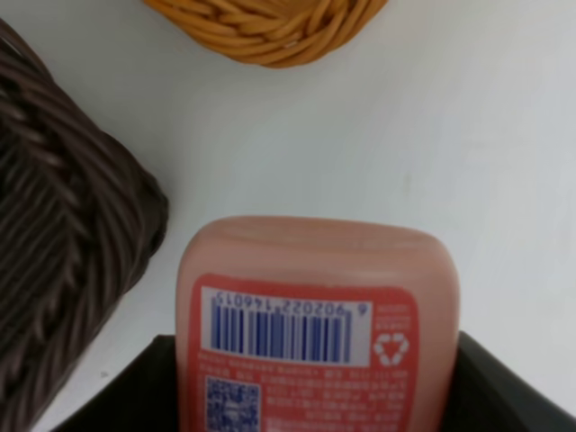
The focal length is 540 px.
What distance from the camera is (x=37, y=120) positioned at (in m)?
0.136

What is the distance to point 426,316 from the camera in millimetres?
96

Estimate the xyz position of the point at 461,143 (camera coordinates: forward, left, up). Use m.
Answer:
(0.206, -0.063, 0.028)

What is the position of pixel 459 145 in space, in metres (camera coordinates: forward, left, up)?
(0.206, -0.063, 0.028)

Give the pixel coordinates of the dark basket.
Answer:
(53, 243)

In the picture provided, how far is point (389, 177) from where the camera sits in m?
0.211

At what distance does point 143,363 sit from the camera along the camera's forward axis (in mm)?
104

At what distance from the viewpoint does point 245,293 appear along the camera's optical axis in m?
0.094

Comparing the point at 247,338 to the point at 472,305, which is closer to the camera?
the point at 247,338

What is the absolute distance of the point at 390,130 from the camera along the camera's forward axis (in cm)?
20.9

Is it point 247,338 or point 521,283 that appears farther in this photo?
point 521,283

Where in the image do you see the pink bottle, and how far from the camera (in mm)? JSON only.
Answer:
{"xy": [315, 306], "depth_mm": 92}

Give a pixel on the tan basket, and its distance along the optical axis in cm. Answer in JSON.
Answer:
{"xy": [270, 27], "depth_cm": 16.5}

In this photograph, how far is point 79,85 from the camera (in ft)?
0.734

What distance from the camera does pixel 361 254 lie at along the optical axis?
95 millimetres

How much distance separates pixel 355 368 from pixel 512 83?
14.7cm

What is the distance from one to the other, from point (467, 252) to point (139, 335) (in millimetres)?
141

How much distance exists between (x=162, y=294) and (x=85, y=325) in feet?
0.328

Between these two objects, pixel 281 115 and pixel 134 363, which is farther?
pixel 281 115
